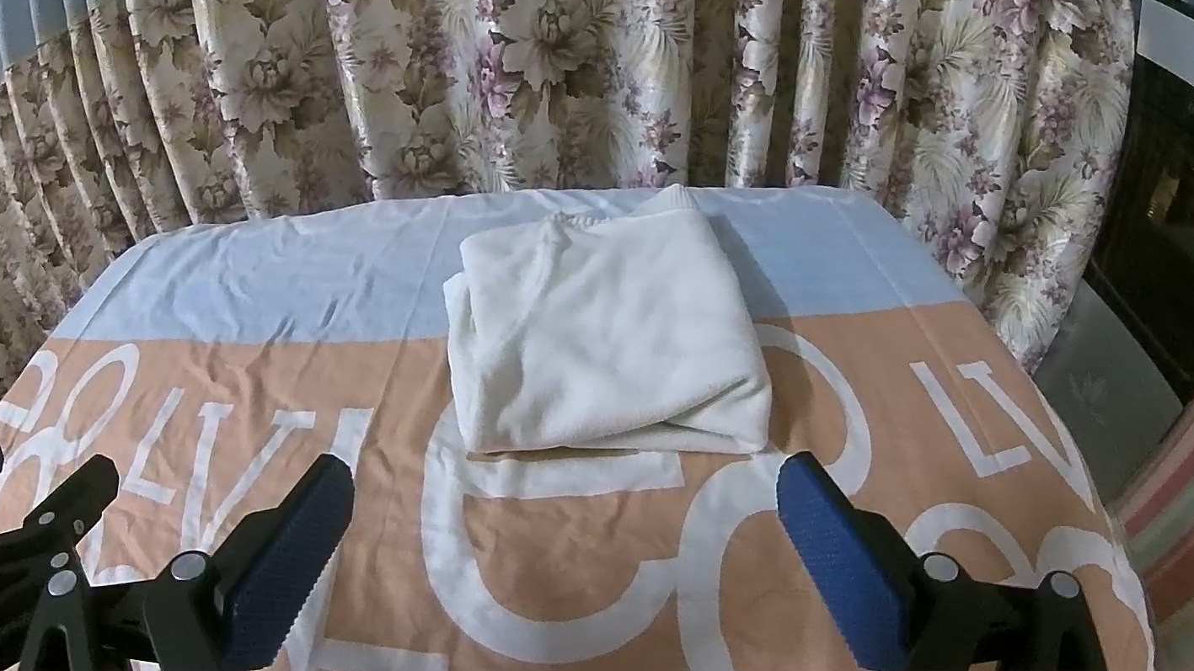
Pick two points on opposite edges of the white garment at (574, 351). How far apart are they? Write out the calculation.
Real size ≈ 18.9 cm
Opposite edges: (451, 381), (746, 311)
Apparent size = √((746 − 451)² + (381 − 311)²) = 303 px
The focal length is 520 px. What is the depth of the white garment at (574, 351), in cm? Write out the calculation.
Distance from the camera = focal length × real size ÷ apparent size = 520 × 18.9 ÷ 303 = 32.4 cm
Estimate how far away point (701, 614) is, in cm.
21.7
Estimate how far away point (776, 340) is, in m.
0.37
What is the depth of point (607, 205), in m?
0.54
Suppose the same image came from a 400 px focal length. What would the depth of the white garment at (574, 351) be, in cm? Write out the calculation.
Distance from the camera = focal length × real size ÷ apparent size = 400 × 18.9 ÷ 303 = 25.0 cm
